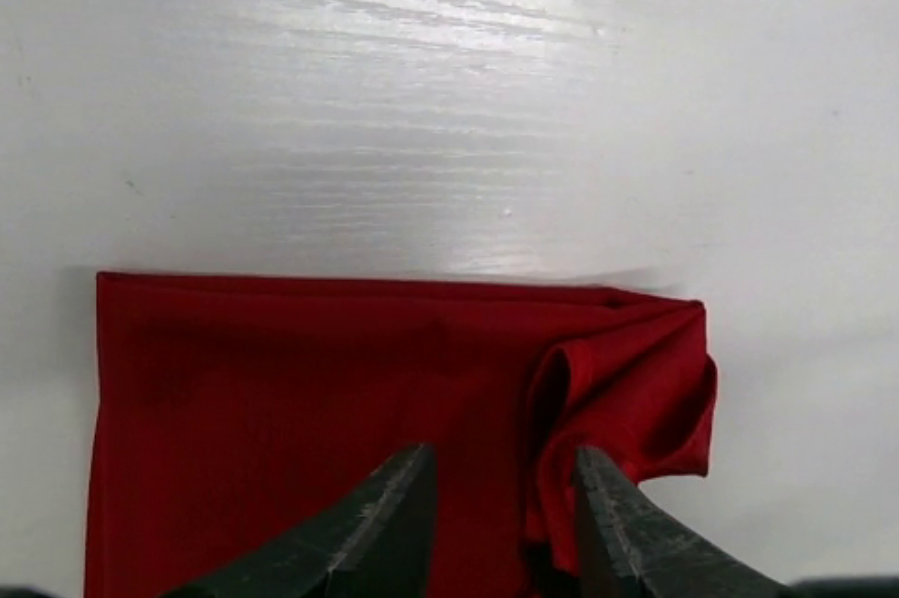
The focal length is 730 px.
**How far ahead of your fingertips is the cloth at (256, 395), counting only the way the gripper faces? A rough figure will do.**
Roughly 0.03 m

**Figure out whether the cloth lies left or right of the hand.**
Left

